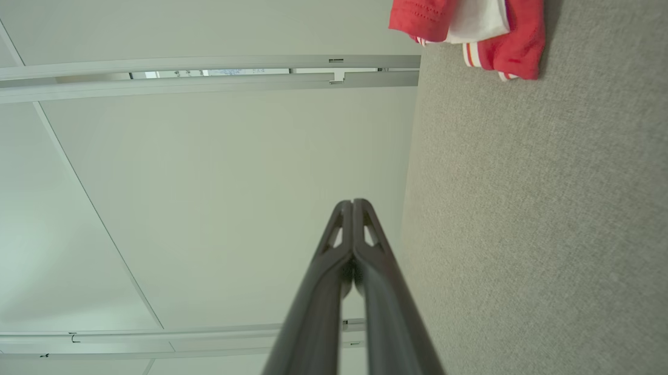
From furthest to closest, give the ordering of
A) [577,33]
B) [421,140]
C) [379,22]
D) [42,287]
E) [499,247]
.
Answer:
[42,287], [379,22], [421,140], [499,247], [577,33]

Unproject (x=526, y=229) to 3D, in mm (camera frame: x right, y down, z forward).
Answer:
(133, 29, 202)

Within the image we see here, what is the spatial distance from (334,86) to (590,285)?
68.3cm

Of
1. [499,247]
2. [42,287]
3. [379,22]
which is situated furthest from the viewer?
[42,287]

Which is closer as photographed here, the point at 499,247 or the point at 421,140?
the point at 499,247

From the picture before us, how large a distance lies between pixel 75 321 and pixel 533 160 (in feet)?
5.731

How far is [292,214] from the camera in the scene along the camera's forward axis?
0.968 meters

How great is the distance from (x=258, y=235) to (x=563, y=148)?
953mm

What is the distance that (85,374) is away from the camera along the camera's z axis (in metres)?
1.300

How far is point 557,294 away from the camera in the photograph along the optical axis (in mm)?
181

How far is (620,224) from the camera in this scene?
5.50 inches

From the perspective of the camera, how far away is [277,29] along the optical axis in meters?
0.679

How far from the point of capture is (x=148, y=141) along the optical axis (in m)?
0.825

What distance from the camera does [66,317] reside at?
4.131 feet

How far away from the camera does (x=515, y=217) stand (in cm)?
21.3

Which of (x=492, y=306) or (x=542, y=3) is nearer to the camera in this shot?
(x=542, y=3)

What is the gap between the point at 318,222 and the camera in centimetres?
98.2

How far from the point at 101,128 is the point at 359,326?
3.663 ft

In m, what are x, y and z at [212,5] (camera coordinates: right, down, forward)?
(-0.266, -0.400, 0.649)

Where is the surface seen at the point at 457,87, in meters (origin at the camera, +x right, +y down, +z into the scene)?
(0.121, -0.099, 0.290)

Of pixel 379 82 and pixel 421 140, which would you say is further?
pixel 379 82

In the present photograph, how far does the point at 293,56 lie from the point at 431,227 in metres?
0.537

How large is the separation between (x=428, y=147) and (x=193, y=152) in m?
0.691
